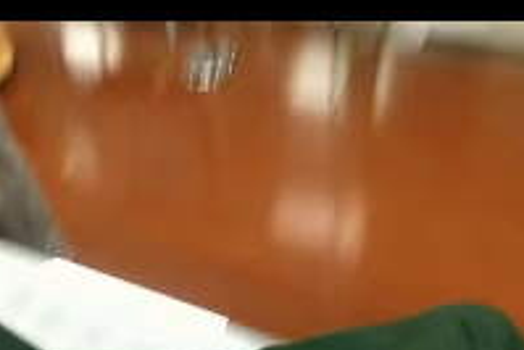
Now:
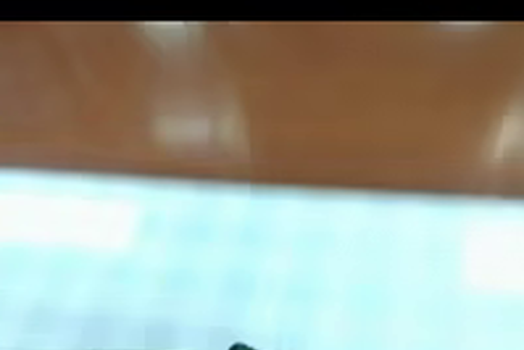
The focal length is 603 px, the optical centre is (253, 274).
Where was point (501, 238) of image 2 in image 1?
out of view
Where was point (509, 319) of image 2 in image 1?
out of view
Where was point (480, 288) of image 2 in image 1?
out of view
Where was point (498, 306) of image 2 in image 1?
out of view
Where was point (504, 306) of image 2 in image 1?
out of view
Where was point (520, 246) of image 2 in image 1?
out of view
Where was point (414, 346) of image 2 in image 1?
out of view
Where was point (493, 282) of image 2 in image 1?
out of view
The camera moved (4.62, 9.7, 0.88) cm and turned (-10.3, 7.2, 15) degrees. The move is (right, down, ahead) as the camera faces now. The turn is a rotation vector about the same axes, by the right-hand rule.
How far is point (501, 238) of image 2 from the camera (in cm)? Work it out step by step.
Same point in image 1: out of view, so can't triangulate
Estimated depth ≈ 67.2 cm
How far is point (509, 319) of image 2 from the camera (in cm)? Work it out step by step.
Same point in image 1: out of view, so can't triangulate
Estimated depth ≈ 62.4 cm
